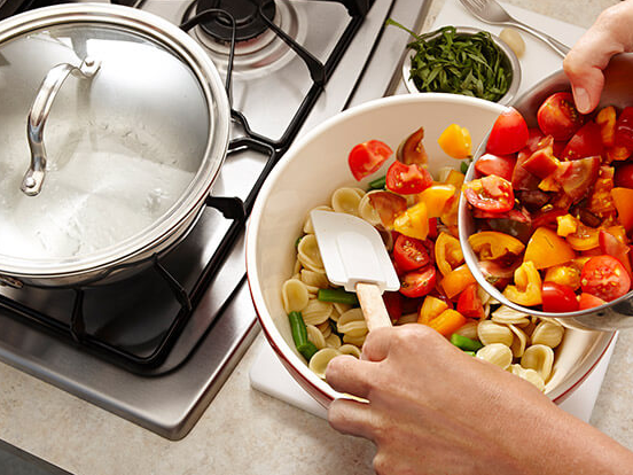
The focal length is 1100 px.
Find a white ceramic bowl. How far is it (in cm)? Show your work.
Pixel: (333, 173)
Opposite edges: (271, 173), (611, 335)
Apparent size = sqrt((611 - 271)^2 + (335 - 173)^2) = 377 px
Real size: about 29.7 cm
Depth = focal length * real size / apparent size = 1100 * 29.7 / 377 = 86.7 cm
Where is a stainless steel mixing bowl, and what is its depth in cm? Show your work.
Pixel: (617, 92)
Opposite edges: (594, 328), (624, 53)
Apparent size = sqrt((624 - 594)^2 + (328 - 53)^2) = 277 px
Real size: about 18.5 cm
Depth = focal length * real size / apparent size = 1100 * 18.5 / 277 = 73.5 cm
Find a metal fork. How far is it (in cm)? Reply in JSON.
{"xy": [497, 12], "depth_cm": 102.2}
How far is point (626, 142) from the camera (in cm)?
76.8
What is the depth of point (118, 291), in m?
0.912
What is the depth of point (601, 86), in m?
0.757
